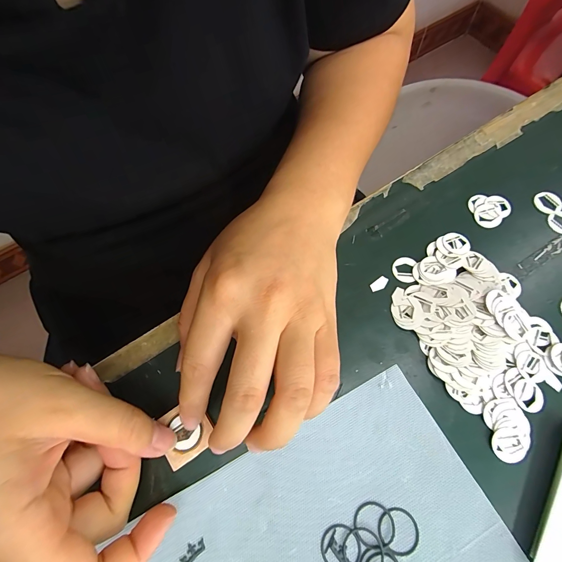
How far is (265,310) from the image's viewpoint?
141 millimetres

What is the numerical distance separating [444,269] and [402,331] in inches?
2.04

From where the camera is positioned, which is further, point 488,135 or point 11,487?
point 488,135

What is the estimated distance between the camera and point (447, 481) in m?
0.167

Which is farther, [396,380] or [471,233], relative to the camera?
[471,233]

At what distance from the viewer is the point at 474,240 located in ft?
0.696

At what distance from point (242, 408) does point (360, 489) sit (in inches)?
3.57

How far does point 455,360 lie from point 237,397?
5.21 inches

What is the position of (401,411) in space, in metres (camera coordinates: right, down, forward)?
(0.071, 0.077, 0.180)

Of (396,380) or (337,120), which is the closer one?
(396,380)

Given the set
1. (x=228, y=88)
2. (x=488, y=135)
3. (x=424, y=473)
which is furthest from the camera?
(x=488, y=135)

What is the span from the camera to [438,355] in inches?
7.29

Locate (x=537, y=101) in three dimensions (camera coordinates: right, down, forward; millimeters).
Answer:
(211, -148, 252)

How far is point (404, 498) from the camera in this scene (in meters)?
0.164

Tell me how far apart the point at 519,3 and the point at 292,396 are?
175.7 cm

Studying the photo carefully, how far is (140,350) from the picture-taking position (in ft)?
0.653

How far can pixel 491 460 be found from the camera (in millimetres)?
169

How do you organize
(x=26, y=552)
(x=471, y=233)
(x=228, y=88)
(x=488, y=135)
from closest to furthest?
(x=26, y=552)
(x=228, y=88)
(x=471, y=233)
(x=488, y=135)

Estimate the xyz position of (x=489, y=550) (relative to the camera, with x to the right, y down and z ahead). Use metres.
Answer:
(0.106, 0.136, 0.155)

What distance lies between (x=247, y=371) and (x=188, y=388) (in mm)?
41

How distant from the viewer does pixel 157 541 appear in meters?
0.145

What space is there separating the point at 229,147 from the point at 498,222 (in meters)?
0.198

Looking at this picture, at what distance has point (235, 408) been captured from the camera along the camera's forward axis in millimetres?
134
